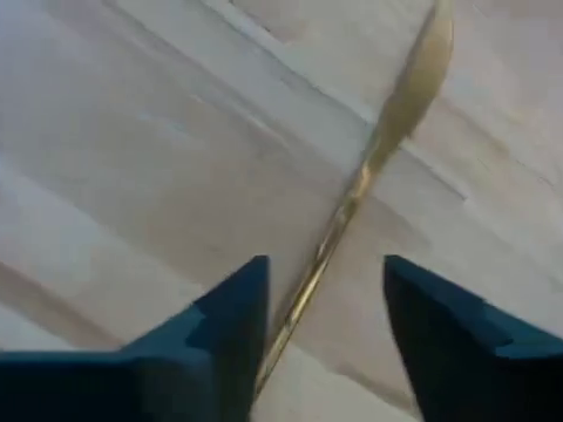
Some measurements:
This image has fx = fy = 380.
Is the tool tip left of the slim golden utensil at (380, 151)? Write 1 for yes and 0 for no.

1

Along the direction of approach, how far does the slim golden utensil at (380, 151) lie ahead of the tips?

48 mm

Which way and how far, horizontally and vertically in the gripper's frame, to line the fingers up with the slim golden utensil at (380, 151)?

right: 19 mm and up: 26 mm

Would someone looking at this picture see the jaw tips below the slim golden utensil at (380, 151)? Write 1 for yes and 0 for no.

1

